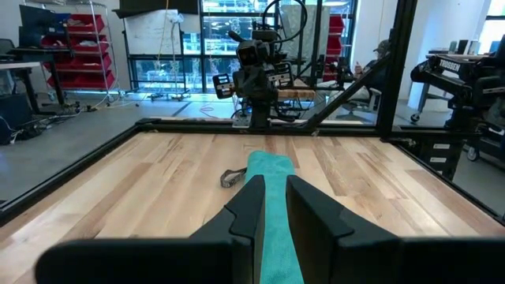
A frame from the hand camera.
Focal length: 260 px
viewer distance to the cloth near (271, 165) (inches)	20.7
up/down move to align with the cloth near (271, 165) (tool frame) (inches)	6.5 down
